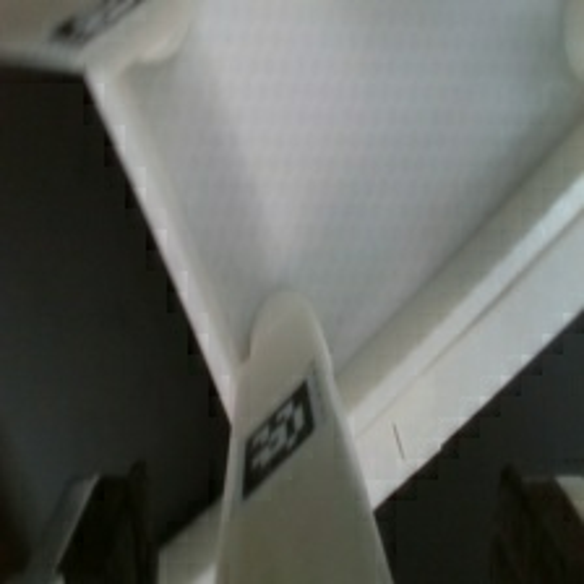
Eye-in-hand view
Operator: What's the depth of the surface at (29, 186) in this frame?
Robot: Looking through the camera, the surface at (29, 186) is about 167mm away.
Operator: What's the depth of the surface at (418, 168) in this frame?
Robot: Looking through the camera, the surface at (418, 168) is about 182mm away.
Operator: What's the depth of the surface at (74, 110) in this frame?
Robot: Looking through the camera, the surface at (74, 110) is about 165mm away.
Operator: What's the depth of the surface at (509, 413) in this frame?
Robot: Looking through the camera, the surface at (509, 413) is about 207mm away.
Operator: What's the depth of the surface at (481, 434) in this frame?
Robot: Looking through the camera, the surface at (481, 434) is about 207mm away.
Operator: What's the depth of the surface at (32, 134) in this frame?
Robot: Looking through the camera, the surface at (32, 134) is about 164mm away.
